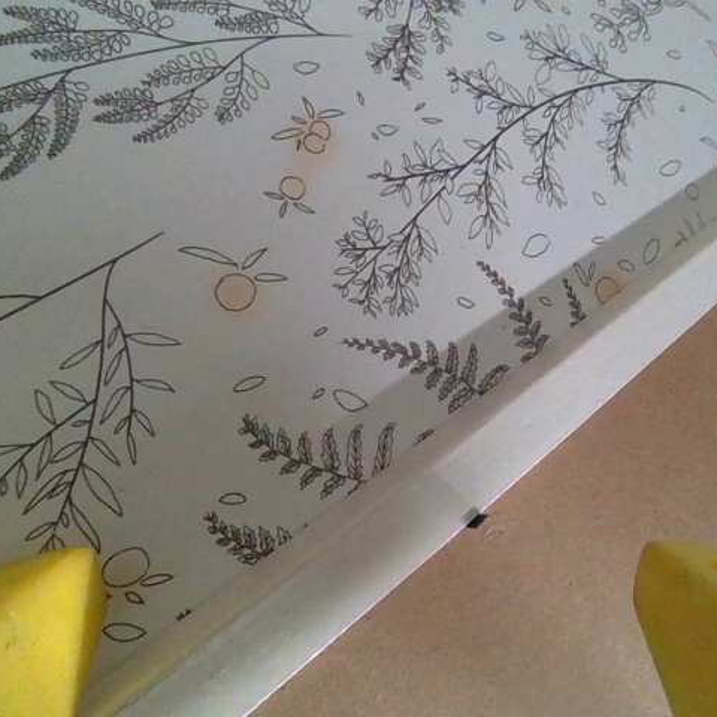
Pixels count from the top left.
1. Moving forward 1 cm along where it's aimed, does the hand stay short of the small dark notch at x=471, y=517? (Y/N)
Y
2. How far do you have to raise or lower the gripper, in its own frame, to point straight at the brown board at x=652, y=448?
down by 2.1 cm
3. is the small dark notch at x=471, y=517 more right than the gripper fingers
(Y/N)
Y
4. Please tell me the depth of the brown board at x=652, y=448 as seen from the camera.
16.1 cm
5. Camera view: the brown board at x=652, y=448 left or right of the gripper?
right
